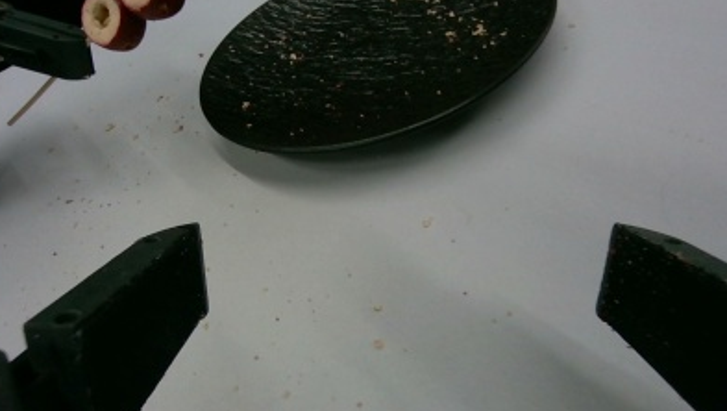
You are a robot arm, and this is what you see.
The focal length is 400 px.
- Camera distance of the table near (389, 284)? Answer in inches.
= 6.0
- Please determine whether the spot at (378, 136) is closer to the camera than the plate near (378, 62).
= yes
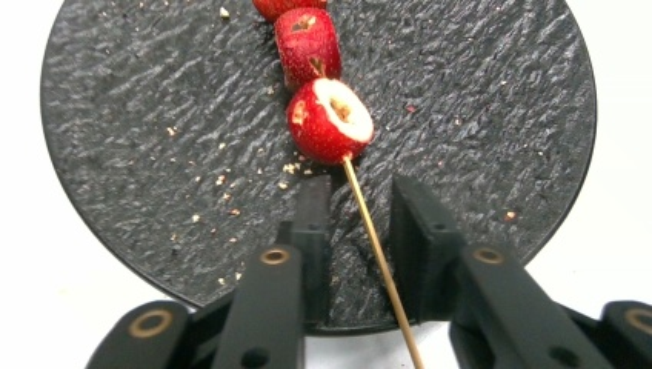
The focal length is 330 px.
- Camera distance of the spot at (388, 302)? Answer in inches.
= 4.0
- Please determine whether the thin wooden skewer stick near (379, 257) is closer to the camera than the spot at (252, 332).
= no
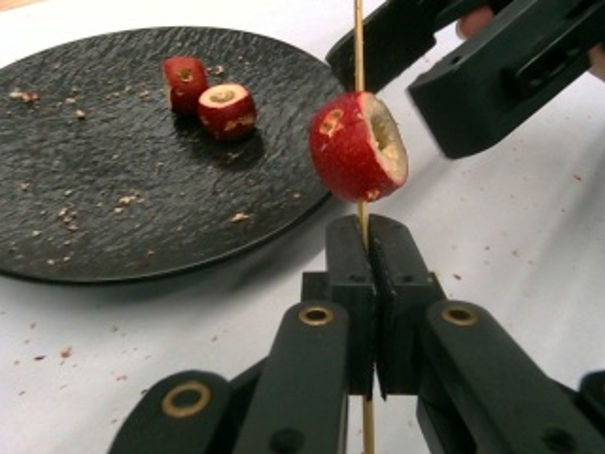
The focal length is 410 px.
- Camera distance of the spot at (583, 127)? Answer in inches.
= 9.9
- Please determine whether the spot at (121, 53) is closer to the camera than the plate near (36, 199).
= no
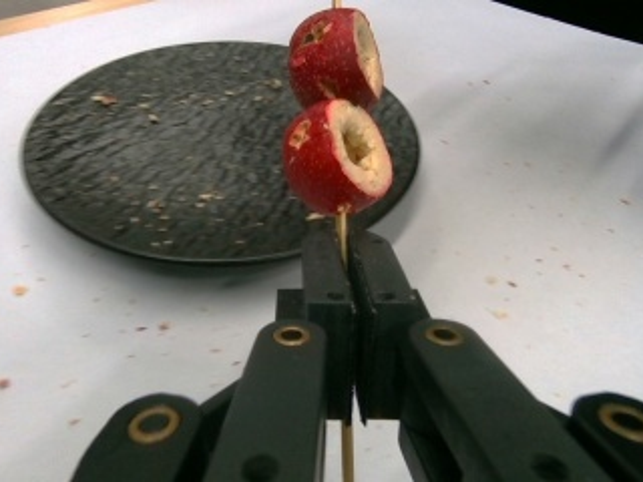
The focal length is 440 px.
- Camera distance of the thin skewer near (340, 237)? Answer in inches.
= 3.9
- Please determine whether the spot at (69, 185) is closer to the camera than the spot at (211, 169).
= yes
